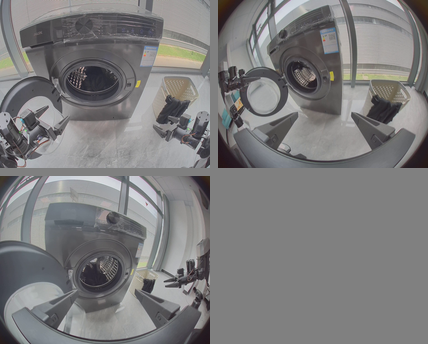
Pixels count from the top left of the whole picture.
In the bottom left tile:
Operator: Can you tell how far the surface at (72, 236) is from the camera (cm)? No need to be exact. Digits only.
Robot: 21
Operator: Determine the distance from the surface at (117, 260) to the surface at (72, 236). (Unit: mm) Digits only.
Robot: 277
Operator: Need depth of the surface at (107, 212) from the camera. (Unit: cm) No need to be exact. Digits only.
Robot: 22
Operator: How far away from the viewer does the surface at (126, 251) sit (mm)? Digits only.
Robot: 350
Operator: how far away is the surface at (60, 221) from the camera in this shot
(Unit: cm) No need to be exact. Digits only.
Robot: 17
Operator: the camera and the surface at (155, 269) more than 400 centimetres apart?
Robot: no
